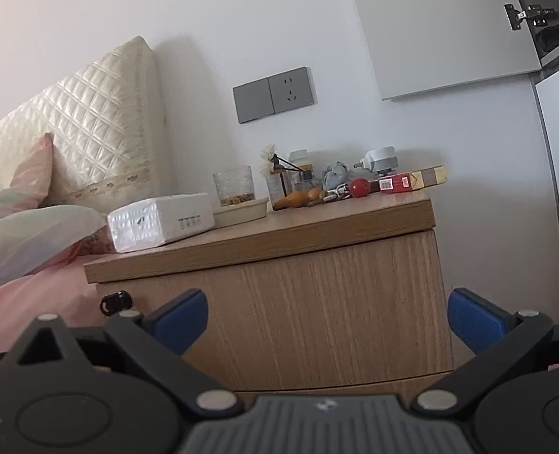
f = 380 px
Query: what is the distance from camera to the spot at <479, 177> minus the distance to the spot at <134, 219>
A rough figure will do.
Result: About 24 cm.
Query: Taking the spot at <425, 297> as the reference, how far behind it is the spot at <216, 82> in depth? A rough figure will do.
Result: About 52 cm.
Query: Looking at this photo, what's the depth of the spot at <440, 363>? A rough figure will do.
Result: About 32 cm.
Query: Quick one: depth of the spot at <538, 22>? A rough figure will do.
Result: About 56 cm.
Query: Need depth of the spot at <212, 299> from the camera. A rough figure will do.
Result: About 39 cm.
